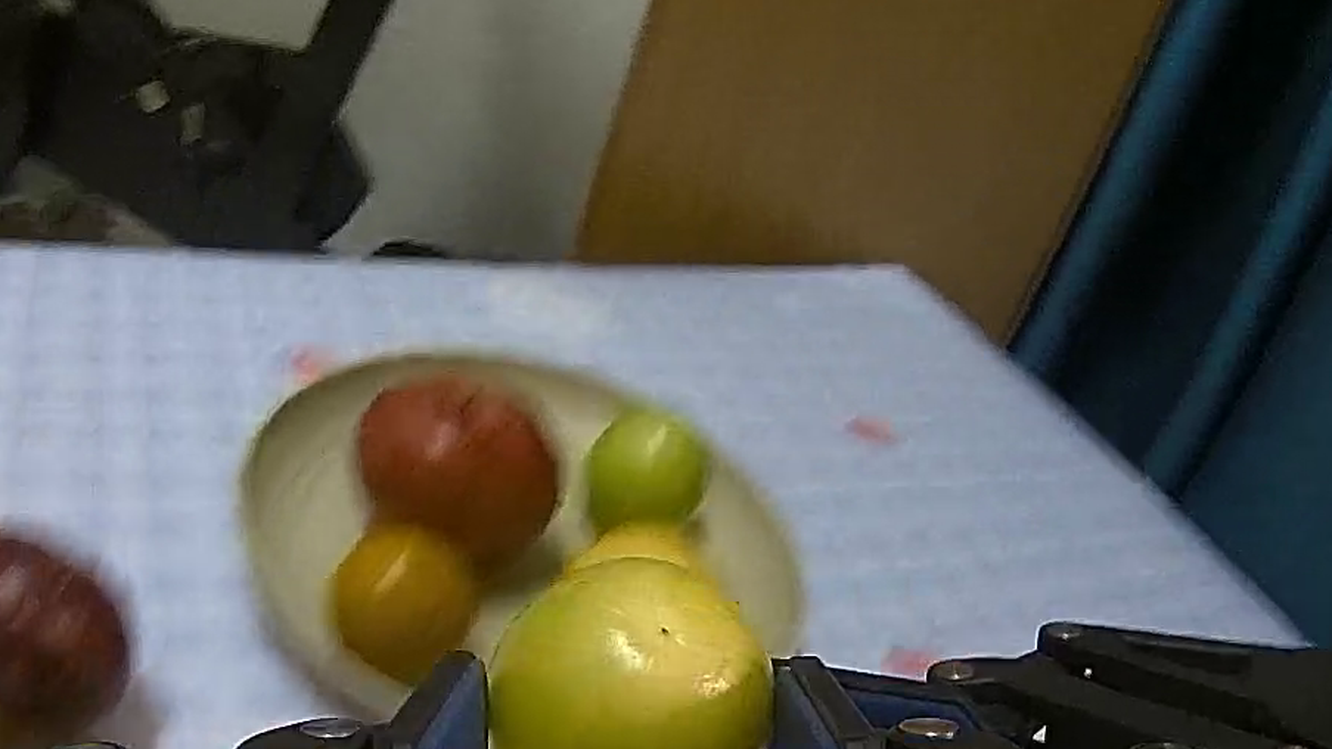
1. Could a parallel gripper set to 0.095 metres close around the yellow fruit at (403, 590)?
yes
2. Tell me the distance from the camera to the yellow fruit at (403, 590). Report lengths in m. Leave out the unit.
0.306
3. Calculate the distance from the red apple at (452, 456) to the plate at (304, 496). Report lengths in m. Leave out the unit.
0.067
